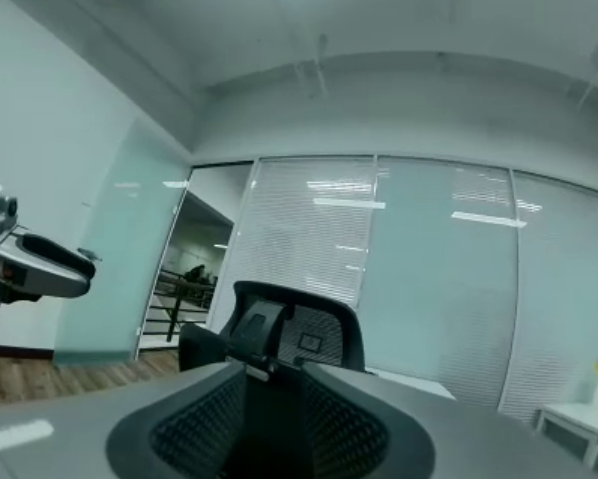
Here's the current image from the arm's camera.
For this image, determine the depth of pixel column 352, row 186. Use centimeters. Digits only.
181.5

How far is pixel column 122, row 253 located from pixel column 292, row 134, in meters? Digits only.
2.049

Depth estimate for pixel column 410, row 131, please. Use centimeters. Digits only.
180.6

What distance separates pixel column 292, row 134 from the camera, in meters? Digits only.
2.178

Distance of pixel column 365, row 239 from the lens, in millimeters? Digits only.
1647

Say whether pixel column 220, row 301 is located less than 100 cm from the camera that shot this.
No

